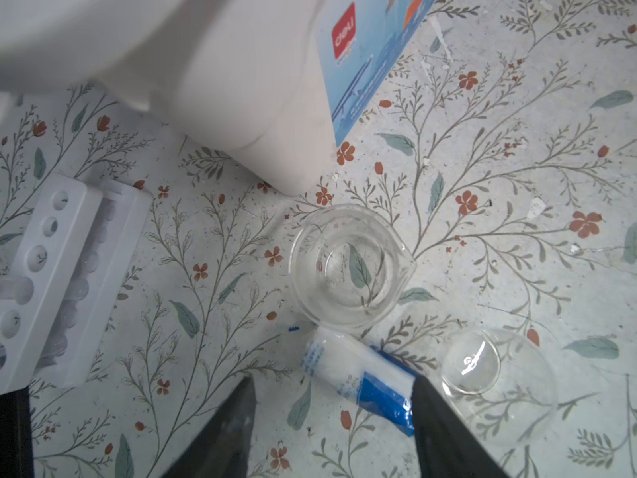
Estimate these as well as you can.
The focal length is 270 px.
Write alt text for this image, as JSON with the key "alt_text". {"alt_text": "Dark gripper fingers near a white-and-blue cylindrical item and two clear containers on a floral-patterned surface, with a white rack at the left and a large white object at the top."}
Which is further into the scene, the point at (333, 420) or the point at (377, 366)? the point at (333, 420)
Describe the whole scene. Two clear containers and a small white-and-blue cylindrical item sit on a pale surface patterned with flowers and leaves. A white rack with round holes is at the left, and a large white object with a blue label takes up much of the top. Two dark gripper fingers reach in from the bottom edge.
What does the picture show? It shows a gripper's dark fingers over a floral-patterned surface holding clear containers, a white-and-blue cylindrical item, a white rack with holes and a large white object with a blue label.
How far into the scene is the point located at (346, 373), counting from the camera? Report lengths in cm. approx. 15.9 cm
